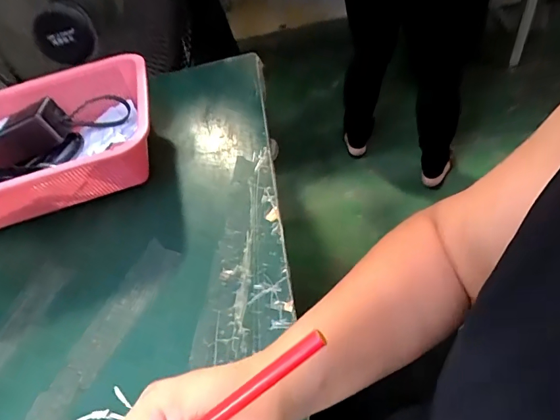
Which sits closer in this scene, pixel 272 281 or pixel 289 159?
pixel 272 281

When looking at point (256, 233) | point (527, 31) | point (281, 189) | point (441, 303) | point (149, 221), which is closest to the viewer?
point (441, 303)

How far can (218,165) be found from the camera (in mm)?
520

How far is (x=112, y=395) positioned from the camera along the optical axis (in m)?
0.359

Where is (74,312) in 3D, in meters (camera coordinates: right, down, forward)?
(-0.206, 0.103, 0.420)

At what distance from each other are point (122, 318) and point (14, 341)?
0.372ft

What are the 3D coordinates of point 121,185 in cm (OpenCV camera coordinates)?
(-19.1, -3.0, 50.4)

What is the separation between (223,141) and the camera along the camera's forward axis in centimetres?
54.0

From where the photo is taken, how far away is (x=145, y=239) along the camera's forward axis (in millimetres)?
468

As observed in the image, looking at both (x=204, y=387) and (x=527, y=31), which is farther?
(x=527, y=31)

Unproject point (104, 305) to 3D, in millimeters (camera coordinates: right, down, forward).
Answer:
(-176, 96, 420)

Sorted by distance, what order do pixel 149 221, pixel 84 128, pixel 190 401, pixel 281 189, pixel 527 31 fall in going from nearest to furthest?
pixel 190 401, pixel 149 221, pixel 84 128, pixel 281 189, pixel 527 31

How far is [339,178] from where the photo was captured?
1485 millimetres

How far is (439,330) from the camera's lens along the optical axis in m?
0.322

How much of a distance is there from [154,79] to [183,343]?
0.474 meters

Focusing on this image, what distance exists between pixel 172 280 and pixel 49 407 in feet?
0.492

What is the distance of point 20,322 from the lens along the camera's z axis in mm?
427

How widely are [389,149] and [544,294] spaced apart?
4.559 ft

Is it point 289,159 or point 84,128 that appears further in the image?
point 289,159

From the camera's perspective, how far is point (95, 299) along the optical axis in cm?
42.7

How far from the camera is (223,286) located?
0.411 metres

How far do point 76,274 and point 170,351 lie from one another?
0.154m

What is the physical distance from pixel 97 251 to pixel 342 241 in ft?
3.198
